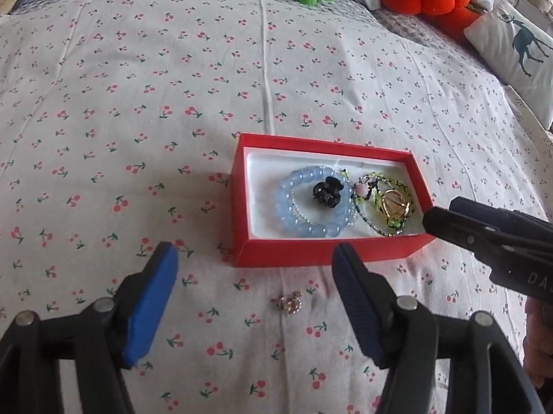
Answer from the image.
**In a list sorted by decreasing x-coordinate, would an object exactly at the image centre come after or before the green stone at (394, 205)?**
after

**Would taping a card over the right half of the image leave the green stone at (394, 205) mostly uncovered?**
no

